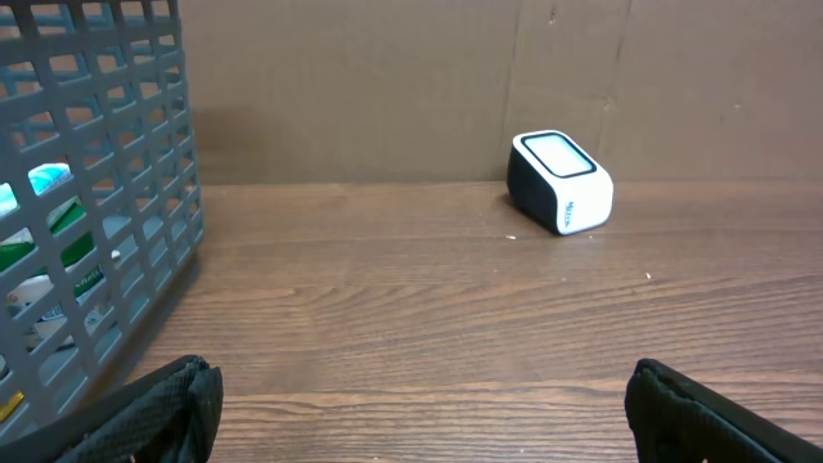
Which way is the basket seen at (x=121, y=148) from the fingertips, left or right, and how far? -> Just about 18.5cm to the left.
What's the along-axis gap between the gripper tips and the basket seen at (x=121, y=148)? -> It's 18.9cm.
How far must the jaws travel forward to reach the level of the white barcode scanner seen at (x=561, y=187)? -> Still 37.3cm.
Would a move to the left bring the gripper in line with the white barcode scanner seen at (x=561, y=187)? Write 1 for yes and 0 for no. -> 0
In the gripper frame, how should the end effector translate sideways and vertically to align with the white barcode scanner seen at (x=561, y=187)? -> It's 16.6cm to the right and 8.8cm down.
